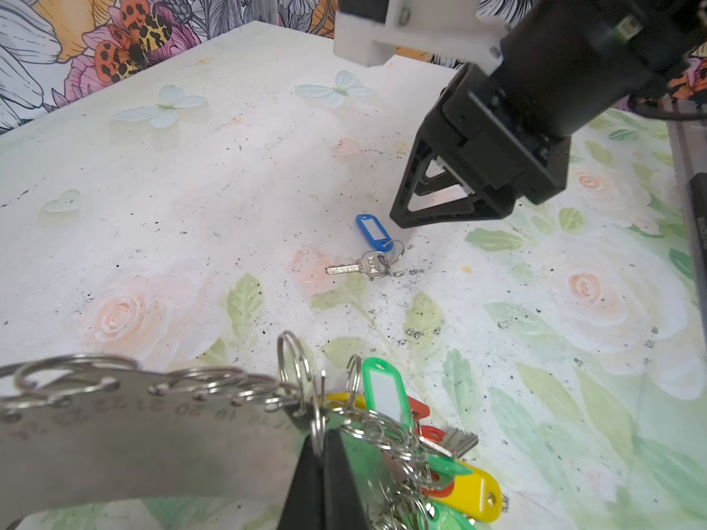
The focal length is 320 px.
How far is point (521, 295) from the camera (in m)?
0.256
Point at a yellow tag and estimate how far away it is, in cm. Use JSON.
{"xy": [474, 498], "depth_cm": 15.9}
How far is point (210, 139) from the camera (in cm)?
38.4
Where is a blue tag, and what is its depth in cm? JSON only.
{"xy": [368, 220], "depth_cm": 30.1}
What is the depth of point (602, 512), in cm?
17.2
